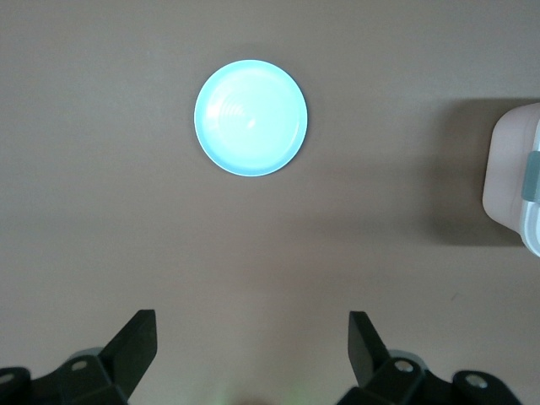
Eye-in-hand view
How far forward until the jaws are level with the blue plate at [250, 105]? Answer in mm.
396 millimetres.

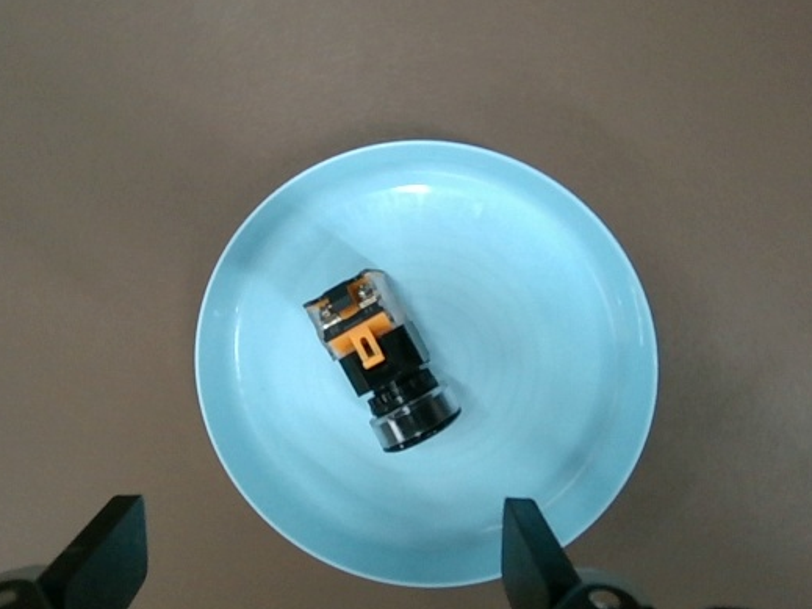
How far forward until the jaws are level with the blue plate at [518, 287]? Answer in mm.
88 millimetres.

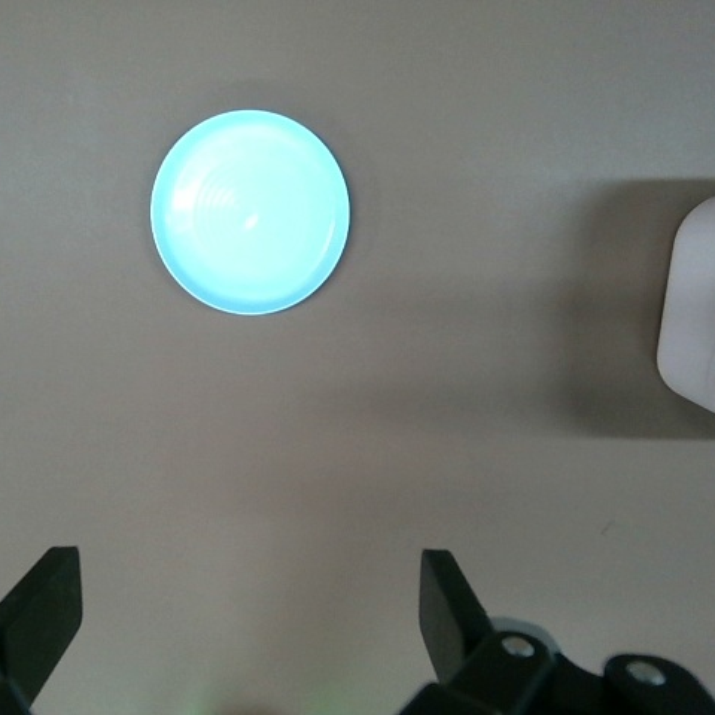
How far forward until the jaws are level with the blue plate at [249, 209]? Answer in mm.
400 millimetres.

